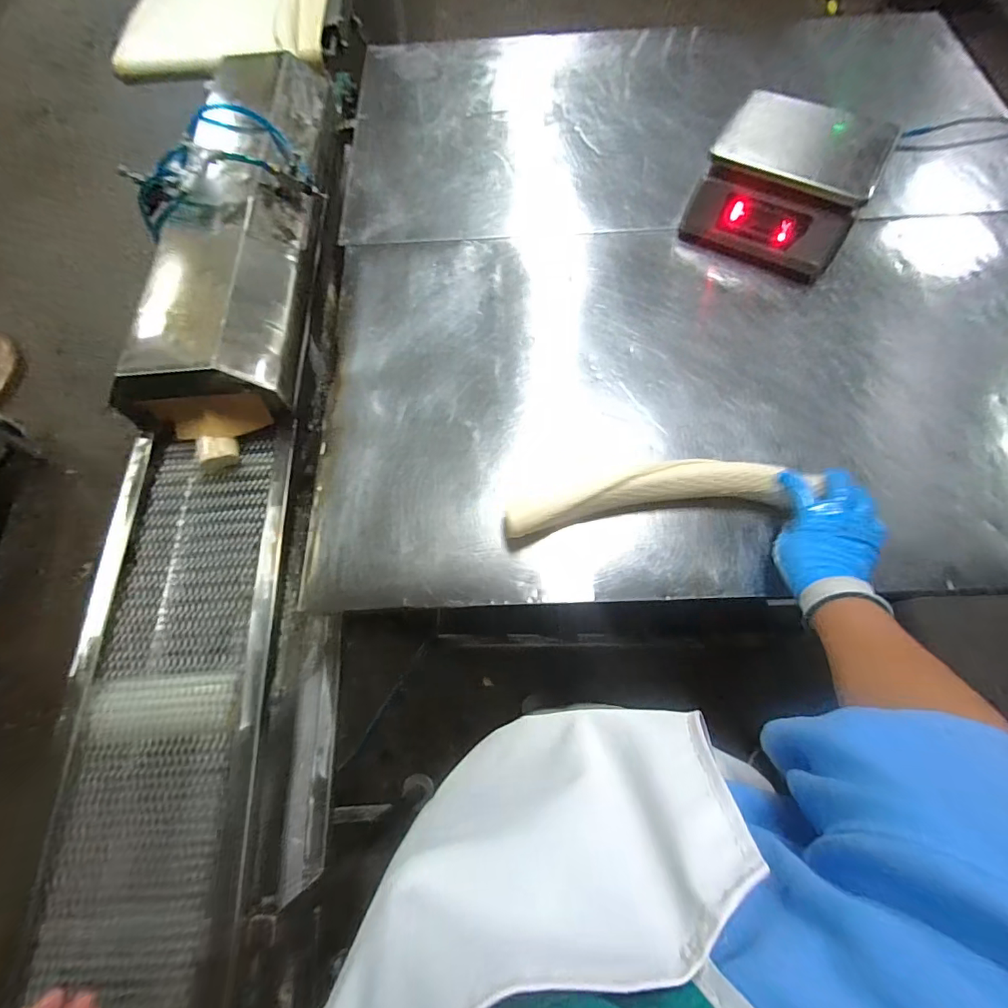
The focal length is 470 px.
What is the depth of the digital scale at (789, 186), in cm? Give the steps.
Edges: (823, 104), (755, 264)
Real size ~ 26.5 cm
Apparent size = sqrt((823 - 755)**2 + (264 - 104)**2) = 174 px
Distance from the camera = focal length * real size / apparent size = 470 * 26.5 / 174 = 71.6 cm
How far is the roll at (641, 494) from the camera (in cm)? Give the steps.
Edges: (505, 513), (780, 477)
Real size ~ 32.9 cm
Apparent size = sqrt((780 - 505)**2 + (513 - 477)**2) = 277 px
Distance from the camera = focal length * real size / apparent size = 470 * 32.9 / 277 = 55.8 cm
